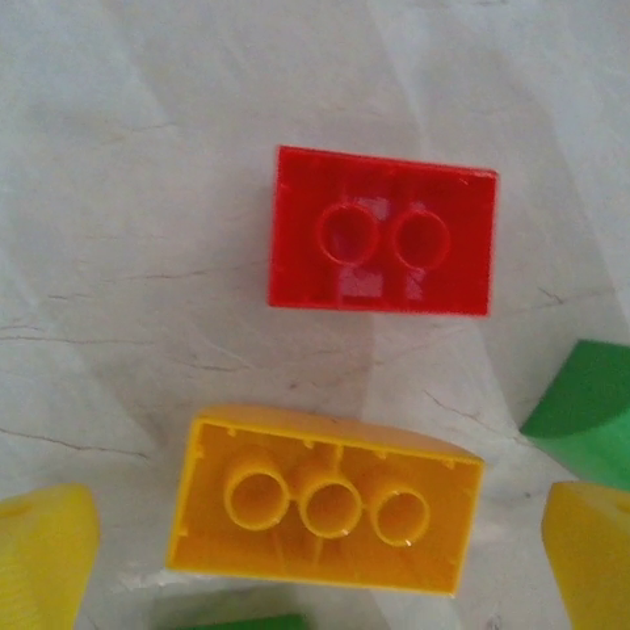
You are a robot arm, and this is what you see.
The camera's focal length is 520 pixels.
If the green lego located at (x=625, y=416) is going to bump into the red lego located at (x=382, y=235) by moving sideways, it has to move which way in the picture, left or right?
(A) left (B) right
A
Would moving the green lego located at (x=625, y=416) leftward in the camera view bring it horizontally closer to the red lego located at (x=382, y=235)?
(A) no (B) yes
B
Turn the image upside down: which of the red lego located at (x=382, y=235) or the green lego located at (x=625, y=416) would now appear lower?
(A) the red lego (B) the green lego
A
